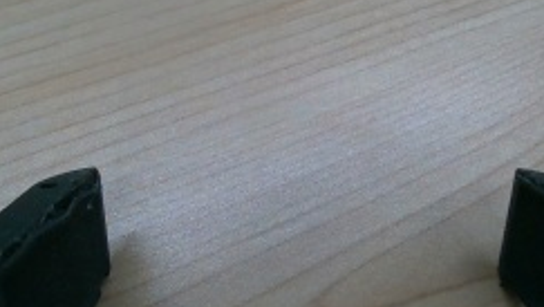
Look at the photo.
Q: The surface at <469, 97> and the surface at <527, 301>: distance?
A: about 5.5 cm
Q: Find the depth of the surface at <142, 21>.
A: about 13.4 cm
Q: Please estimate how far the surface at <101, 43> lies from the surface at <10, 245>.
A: about 8.0 cm
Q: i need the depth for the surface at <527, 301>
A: about 8.8 cm
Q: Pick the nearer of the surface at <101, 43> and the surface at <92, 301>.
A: the surface at <92, 301>
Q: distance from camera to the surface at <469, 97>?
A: about 12.4 cm
